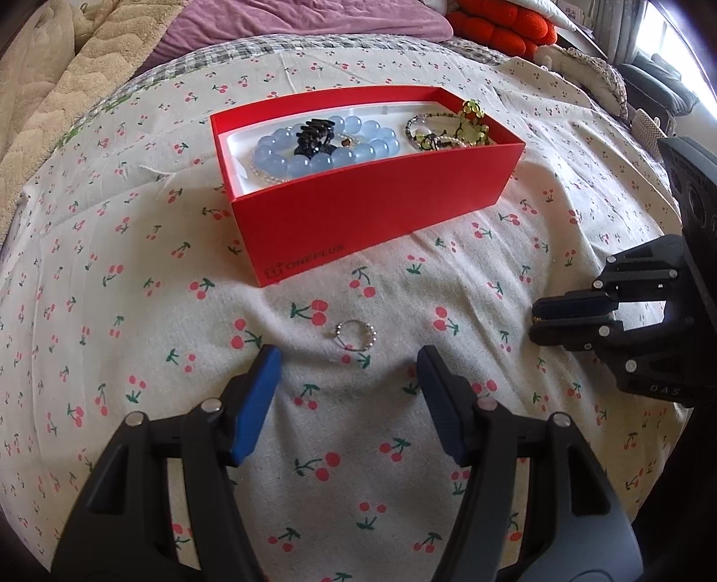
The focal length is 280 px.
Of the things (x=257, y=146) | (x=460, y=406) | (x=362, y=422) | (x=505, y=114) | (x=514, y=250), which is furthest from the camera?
(x=505, y=114)

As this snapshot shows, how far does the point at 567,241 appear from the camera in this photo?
0.15 metres

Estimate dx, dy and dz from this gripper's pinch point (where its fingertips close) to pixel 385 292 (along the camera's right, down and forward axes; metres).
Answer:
(0.019, -0.030, 0.004)

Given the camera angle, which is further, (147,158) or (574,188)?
(574,188)

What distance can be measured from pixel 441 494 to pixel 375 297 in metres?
0.10

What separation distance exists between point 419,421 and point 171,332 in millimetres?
118

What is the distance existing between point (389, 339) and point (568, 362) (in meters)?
0.11

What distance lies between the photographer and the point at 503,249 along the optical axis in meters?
0.16

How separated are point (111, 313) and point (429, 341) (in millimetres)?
171

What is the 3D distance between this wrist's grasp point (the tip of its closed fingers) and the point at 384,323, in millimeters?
24

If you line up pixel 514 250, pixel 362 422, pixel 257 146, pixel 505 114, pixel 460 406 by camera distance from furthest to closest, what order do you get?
pixel 505 114 → pixel 514 250 → pixel 257 146 → pixel 362 422 → pixel 460 406

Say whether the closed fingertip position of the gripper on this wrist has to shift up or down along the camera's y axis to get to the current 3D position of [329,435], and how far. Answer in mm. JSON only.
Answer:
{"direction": "down", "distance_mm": 26}

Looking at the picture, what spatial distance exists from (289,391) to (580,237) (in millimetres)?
213

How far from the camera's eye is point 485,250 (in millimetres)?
155

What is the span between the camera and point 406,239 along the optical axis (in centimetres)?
15.4

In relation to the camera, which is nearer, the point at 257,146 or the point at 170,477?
the point at 170,477

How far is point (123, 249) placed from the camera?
13.2cm

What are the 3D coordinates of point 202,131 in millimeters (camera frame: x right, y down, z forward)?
(-124, -129, 187)

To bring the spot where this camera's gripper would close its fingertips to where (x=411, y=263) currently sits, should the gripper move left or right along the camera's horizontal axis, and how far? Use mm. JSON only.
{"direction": "right", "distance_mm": 35}

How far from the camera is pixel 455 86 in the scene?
0.901 ft

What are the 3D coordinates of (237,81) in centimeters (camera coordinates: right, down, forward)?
(-12.8, -23.6, 24.2)

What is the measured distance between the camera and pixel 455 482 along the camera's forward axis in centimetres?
8.6

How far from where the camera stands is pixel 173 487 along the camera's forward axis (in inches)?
2.98

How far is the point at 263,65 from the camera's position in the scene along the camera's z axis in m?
0.25

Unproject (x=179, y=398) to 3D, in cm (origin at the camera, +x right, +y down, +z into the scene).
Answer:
(-7.1, 5.0, 9.5)

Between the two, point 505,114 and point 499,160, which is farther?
point 505,114

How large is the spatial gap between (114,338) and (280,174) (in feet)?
0.41
